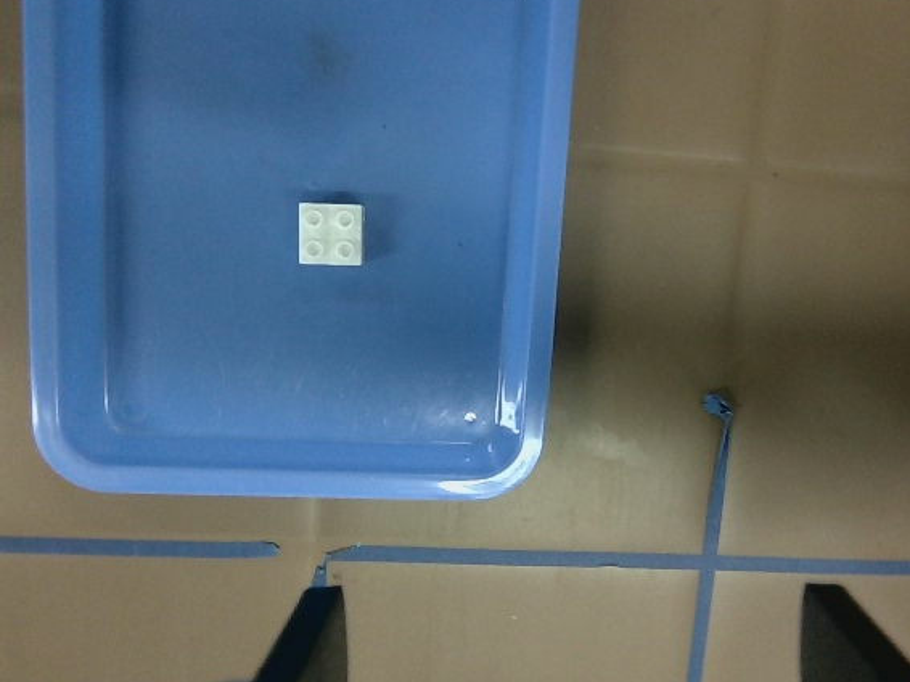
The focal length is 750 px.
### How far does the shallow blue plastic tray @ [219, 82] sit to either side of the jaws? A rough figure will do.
Close to 0.17 m left.

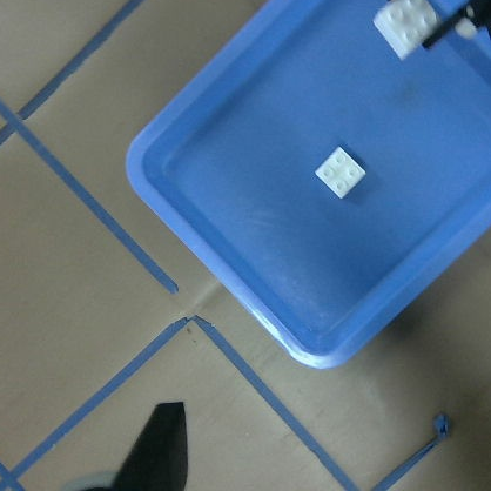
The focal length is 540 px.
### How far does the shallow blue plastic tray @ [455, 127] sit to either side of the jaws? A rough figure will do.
Close to 0.11 m right.

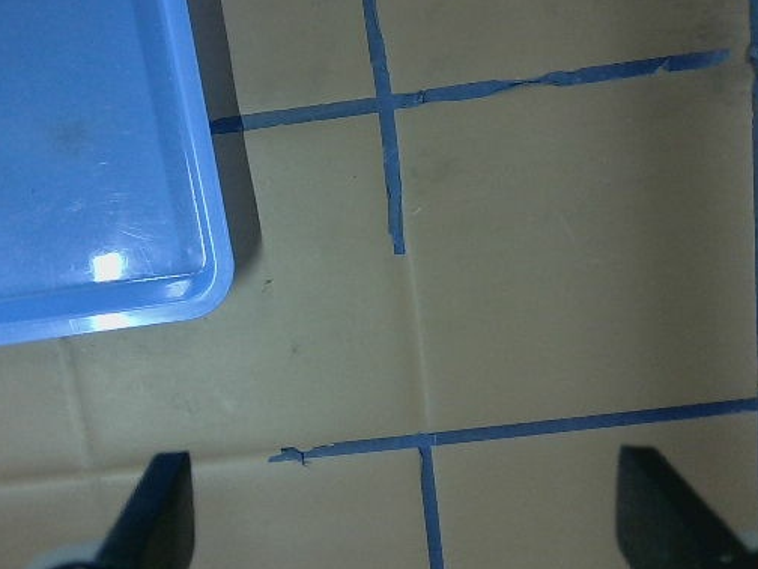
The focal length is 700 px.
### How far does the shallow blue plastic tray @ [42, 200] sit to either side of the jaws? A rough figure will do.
Close to 0.22 m left.

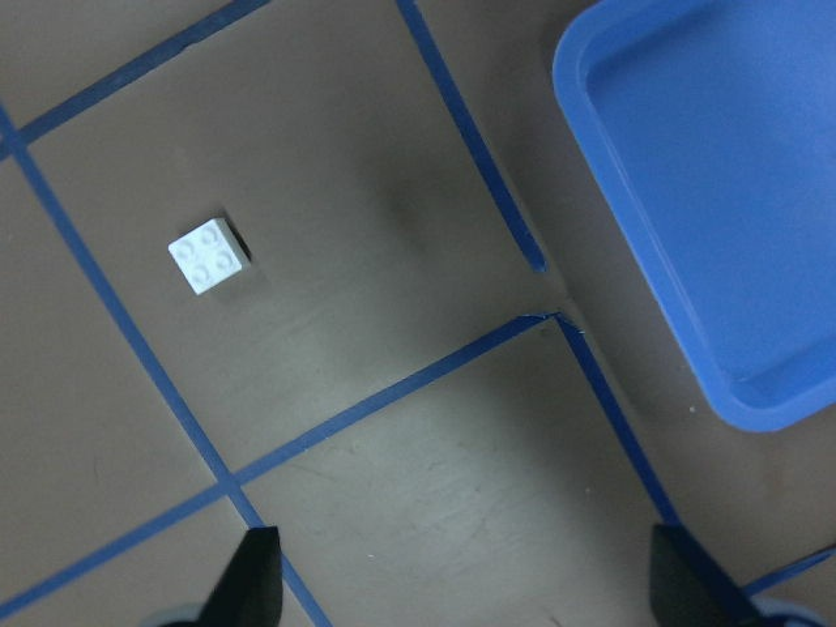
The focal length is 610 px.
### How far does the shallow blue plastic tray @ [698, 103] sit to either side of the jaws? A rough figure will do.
Close to 0.15 m right.

